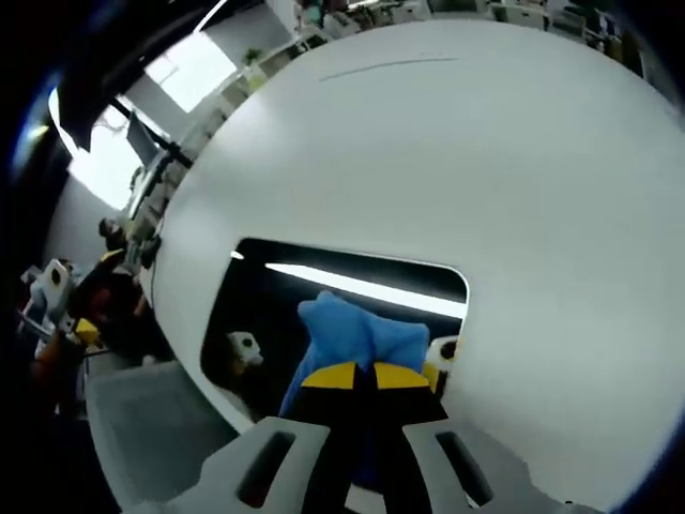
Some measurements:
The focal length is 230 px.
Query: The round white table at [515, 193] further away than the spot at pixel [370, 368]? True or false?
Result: true
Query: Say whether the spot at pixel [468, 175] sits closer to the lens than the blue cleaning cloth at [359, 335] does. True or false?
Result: false
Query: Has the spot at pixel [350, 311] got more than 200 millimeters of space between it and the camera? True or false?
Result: false
